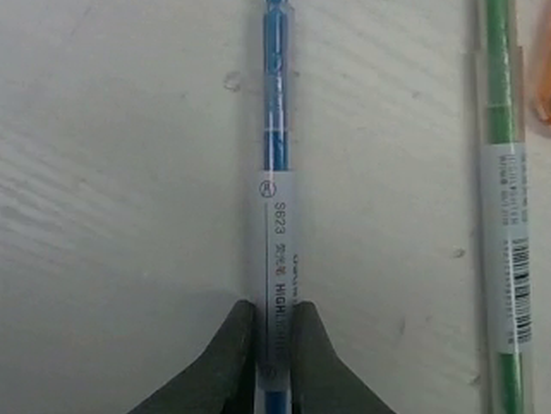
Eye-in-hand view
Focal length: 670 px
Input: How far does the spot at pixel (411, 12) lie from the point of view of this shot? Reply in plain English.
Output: 148 millimeters.
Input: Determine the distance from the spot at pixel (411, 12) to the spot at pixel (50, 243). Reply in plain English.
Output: My estimate is 94 millimeters.
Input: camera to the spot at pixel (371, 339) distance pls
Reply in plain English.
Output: I'd estimate 155 millimeters.
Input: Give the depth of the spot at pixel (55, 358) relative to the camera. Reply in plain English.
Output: Close to 152 millimeters.
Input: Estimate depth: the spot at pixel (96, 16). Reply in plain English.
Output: Roughly 144 millimeters from the viewpoint.
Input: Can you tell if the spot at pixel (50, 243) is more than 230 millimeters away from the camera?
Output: No.
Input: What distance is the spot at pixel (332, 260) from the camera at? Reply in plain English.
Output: Approximately 153 millimeters.
